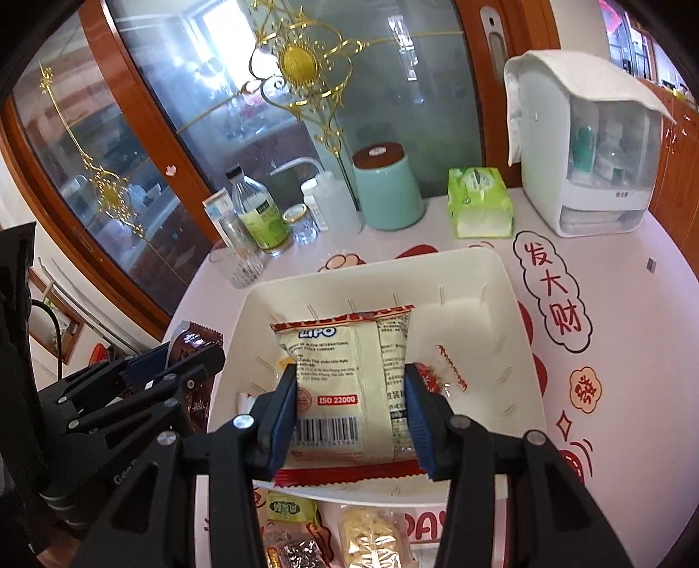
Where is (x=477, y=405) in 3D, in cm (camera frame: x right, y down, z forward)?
(13.6, 11.2, 24.7)

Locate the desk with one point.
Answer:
(620,306)

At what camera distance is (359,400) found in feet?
0.327

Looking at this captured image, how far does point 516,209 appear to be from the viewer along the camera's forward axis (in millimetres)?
405

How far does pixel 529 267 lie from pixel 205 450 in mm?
417

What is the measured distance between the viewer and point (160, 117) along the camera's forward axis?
355mm

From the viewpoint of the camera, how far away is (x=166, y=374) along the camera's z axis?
11.4 centimetres

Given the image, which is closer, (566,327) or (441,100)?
(566,327)

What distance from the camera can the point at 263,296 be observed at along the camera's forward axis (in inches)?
14.02

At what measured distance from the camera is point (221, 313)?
48.4cm

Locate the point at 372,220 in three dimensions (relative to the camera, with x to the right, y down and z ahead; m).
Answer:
(0.039, -0.144, 0.464)

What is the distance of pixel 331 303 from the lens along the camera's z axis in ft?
1.184

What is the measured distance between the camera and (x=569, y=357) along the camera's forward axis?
0.236 meters

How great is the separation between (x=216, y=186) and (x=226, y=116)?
0.177 meters

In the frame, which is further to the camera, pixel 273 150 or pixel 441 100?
pixel 273 150

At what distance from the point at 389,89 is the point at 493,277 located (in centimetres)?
37.1

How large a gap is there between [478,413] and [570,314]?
186mm
